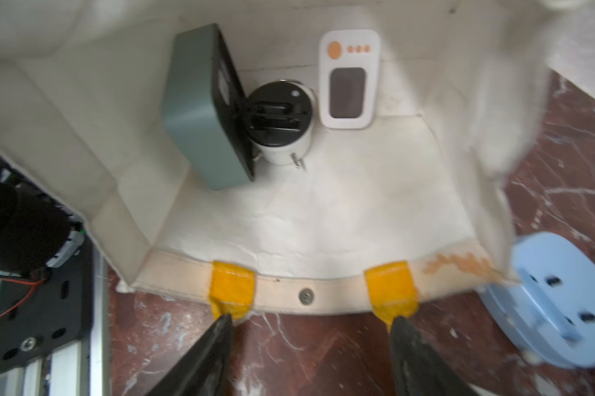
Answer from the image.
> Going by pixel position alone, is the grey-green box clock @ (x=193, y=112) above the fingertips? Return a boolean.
True.
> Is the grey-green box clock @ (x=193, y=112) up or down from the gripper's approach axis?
It's up in the gripper's frame.
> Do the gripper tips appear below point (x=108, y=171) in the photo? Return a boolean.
True.
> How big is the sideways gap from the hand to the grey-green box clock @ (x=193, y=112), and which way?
It's 87 millimeters to the left.
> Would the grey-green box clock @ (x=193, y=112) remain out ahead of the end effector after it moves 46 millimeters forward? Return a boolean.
true
